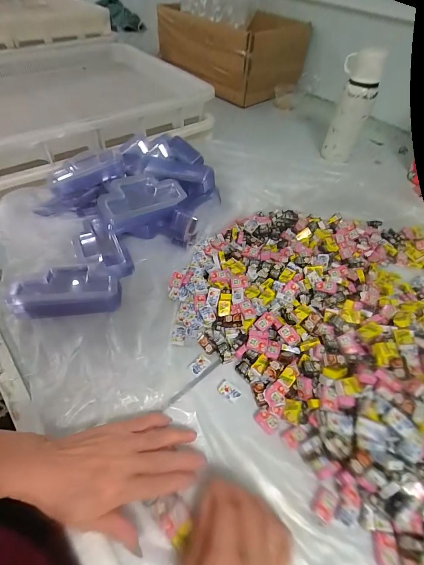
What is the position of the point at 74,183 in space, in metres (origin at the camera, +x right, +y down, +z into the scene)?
(-0.251, -0.180, 0.530)

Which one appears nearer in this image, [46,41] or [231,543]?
[231,543]

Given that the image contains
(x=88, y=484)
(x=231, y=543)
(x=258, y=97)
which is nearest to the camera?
(x=231, y=543)

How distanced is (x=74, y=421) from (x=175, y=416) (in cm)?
11.4

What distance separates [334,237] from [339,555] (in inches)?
15.53

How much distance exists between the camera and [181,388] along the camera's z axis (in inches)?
13.91

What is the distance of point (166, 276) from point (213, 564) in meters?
0.33

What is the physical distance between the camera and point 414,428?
0.30m

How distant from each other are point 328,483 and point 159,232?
43.6 cm

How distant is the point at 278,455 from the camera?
32.4cm

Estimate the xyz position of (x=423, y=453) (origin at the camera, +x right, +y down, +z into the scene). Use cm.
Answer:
(21.8, 17.6, 29.9)

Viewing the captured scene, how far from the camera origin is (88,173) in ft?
1.72

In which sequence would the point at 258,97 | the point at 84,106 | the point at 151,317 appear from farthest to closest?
the point at 258,97 > the point at 84,106 > the point at 151,317

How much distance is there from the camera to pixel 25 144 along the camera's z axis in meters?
0.52

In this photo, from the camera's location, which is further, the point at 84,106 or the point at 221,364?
the point at 84,106

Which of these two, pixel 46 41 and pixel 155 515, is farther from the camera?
pixel 46 41

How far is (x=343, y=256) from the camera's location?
46.1 centimetres

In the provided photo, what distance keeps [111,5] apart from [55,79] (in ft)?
3.62

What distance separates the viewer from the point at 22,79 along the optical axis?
744 mm

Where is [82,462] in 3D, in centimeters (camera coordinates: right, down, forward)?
(-12.1, 16.9, 27.2)

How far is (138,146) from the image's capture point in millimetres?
558

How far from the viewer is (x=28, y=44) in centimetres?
79.8

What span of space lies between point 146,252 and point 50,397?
0.25 m
